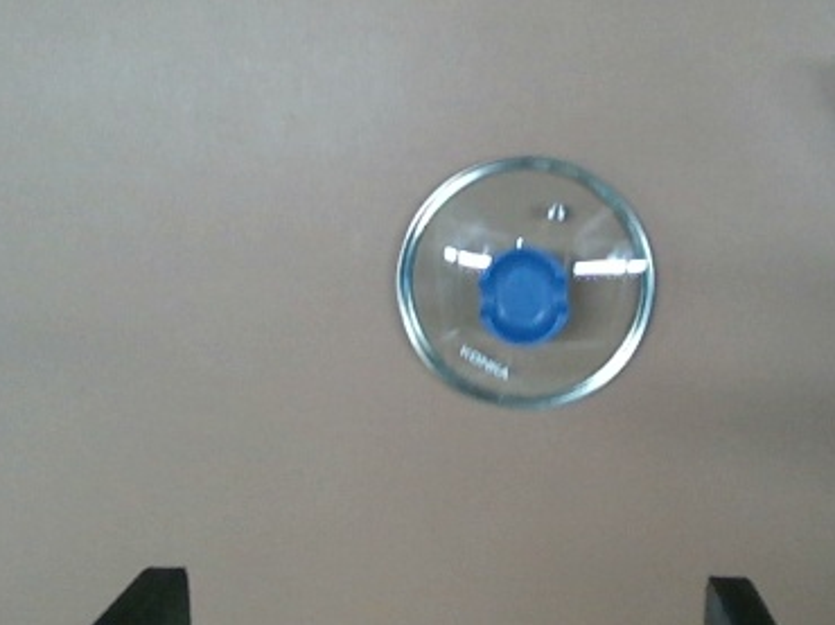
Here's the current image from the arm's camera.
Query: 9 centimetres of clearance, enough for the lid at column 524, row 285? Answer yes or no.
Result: no
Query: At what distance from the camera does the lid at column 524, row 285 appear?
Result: Its depth is about 53.9 centimetres.
